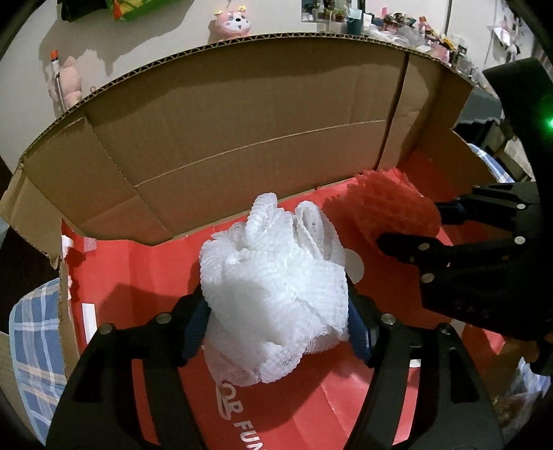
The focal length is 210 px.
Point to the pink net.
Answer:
[390, 207]

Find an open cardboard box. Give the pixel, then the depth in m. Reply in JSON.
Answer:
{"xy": [241, 138], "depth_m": 0.129}

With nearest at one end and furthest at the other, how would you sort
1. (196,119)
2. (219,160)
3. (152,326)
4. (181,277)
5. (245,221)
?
(152,326) < (196,119) < (219,160) < (181,277) < (245,221)

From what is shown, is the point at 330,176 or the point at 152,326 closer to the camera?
the point at 152,326

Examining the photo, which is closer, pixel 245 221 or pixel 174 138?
pixel 174 138

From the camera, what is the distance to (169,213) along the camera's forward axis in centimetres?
15.6

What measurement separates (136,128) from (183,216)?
0.284 feet

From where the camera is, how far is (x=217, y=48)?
7.7 centimetres

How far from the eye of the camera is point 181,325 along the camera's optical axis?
72 millimetres

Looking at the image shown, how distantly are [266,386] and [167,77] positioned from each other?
0.628 ft

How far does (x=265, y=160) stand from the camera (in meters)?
0.15

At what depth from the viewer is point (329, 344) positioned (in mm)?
90

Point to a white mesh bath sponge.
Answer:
[276, 283]

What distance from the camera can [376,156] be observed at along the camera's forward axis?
0.20 m

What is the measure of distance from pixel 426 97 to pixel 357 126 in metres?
0.09

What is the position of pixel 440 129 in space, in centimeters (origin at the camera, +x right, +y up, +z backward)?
(17.4, 9.5, -15.7)

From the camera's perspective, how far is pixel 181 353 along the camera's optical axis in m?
0.06

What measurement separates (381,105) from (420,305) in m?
0.17

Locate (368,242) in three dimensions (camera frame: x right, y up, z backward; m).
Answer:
(0.074, -0.017, -0.157)

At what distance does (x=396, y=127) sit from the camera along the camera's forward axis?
167mm
